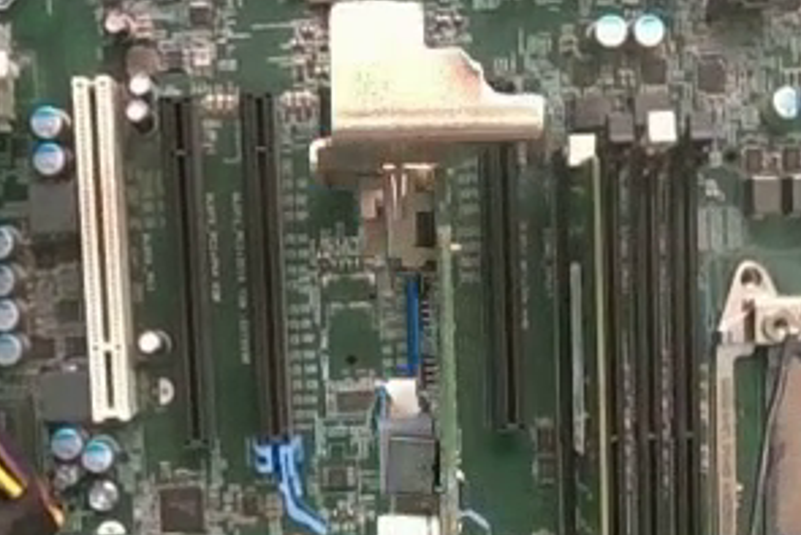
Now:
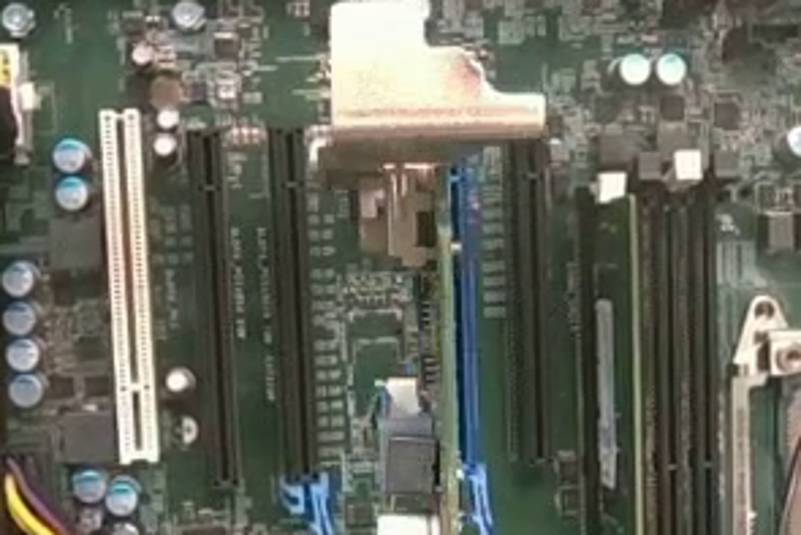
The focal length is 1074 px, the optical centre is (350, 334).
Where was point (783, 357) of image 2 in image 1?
[769, 325]
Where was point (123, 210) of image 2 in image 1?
[95, 174]
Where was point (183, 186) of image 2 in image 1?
[157, 151]
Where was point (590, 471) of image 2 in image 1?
[566, 439]
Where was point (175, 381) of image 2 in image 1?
[147, 342]
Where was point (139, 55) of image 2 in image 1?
[112, 24]
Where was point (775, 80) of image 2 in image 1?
[762, 41]
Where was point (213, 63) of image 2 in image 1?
[188, 32]
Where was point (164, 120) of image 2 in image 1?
[136, 87]
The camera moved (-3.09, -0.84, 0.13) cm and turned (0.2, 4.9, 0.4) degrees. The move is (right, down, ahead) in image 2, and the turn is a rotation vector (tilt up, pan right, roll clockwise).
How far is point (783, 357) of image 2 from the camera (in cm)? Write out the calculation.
In image 1: (769, 325)
Lens distortion: small
Corrected for the turn = (769, 325) rotated by (-0.2, -4.9, -0.4) degrees = (666, 326)
Disparity in x = 666 - 783 = -117 px
Pixels from centre = 666 - 350 = 316 px
Depth = (focal length * move right - pixels from centre * move ahead) / disparity = (1074 * (-3.09) - 316 * 0.13) / (-117) = (-3318.66 - 41.08) / (-117) = -3359.74 / (-117) = 28.7 cm
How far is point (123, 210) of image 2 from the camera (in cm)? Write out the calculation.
In image 1: (95, 174)
Lens distortion: small
Corrected for the turn = (95, 174) rotated by (-0.2, -4.9, -0.4) degrees = (-5, 176)
Disparity in x = -5 - 123 = -128 px
Pixels from centre = -5 - 350 = -355 px
Depth = (focal length * move right - pixels from centre * move ahead) / disparity = (1074 * (-3.09) - (-355) * 0.13) / (-128) = (-3318.66 - (-46.15)) / (-128) = -3272.51 / (-128) = 25.6 cm
